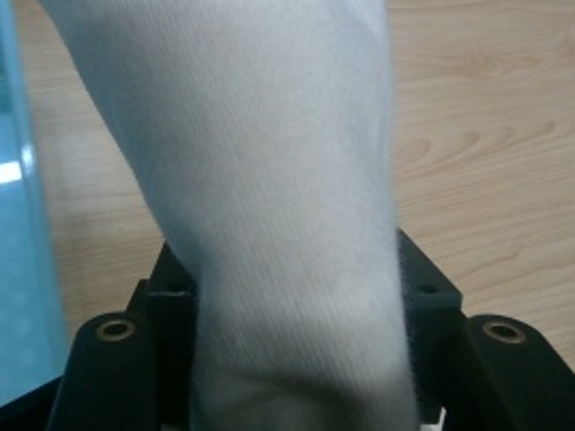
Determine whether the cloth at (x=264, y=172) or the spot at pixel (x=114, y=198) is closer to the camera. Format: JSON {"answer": "cloth at (x=264, y=172)"}
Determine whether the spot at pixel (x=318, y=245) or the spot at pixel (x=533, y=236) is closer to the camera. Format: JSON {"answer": "spot at pixel (x=318, y=245)"}
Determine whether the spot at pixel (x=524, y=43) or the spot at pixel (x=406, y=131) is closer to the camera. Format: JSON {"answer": "spot at pixel (x=406, y=131)"}
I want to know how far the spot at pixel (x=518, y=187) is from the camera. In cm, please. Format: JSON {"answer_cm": 38.0}
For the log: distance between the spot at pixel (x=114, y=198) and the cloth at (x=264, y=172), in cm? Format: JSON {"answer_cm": 21.4}
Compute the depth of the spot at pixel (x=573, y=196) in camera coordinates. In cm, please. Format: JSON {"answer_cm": 40.1}
